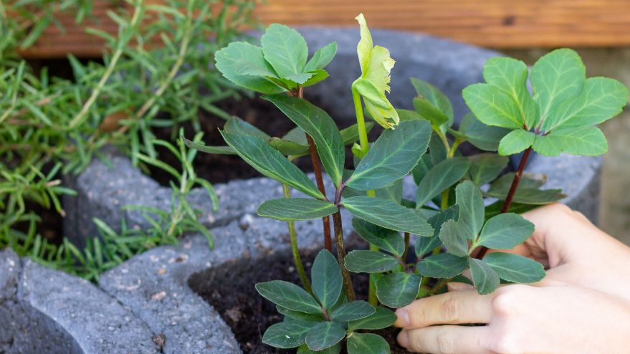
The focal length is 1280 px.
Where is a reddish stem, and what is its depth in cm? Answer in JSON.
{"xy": [318, 176], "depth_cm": 71.6}
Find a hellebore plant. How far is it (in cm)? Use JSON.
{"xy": [380, 169], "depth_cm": 68.9}
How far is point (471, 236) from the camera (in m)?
0.72
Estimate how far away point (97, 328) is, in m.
0.77
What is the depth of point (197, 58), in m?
0.99
